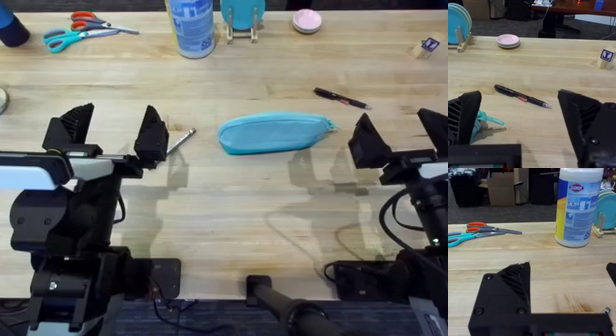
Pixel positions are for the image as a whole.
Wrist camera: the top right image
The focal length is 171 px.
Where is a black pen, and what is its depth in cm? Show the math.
Pixel: (521, 96)
Edges: (493, 86), (550, 107)
Size in the image = √((550 - 493)² + (107 - 86)²) = 61 px
Actual size ≈ 14.3 cm
Depth = focal length · actual size / size in the image = 171 · 14.3 / 61 = 40.1 cm
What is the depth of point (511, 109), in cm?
37.2
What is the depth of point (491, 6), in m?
3.030
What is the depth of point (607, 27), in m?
2.772
